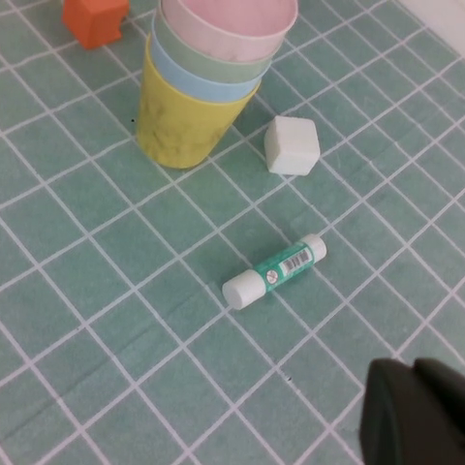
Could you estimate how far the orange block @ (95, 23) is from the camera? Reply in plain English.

That's 45.5 cm.

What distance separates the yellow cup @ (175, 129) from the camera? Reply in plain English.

38.3 cm from the camera.

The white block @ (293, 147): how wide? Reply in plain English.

Roughly 4.0 cm.

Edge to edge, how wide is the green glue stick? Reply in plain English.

Just about 1.8 cm.

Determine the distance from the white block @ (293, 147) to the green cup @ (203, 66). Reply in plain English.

13.7 cm

